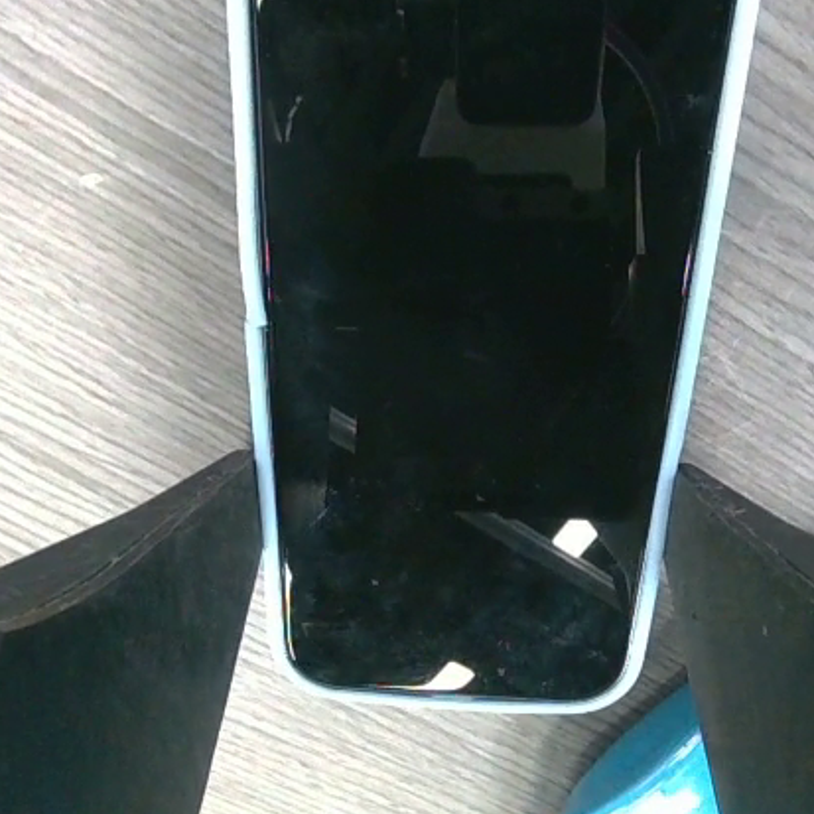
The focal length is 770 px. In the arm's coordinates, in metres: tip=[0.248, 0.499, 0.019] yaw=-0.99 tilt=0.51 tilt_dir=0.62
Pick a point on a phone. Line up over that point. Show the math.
Phone: pixel (491, 101)
Spot straight below the gripper: (459, 474)
Gap right in the image ≈ 0.005 m
Gap up in the image ≈ 0.068 m
Image right, in the arm's axes = (cos(yaw), sin(yaw)) = (cos(-0.99), sin(-0.99)) = (0.549, -0.836)
Image up, in the arm's axes = (-sin(yaw), cos(yaw)) = (0.836, 0.549)
Move = gap right × image right + gap up × image up = 0.005 × (0.549, -0.836) + 0.068 × (0.836, 0.549) = (0.060, 0.033) m
New position = tip + move = (0.248, 0.499) + (0.060, 0.033) = (0.308, 0.532) m
Distance to move = √(0.060² + 0.033²) = 0.068 m
Lined up already (within 0.02 m)? 0.068 ≥ 0.02, so no
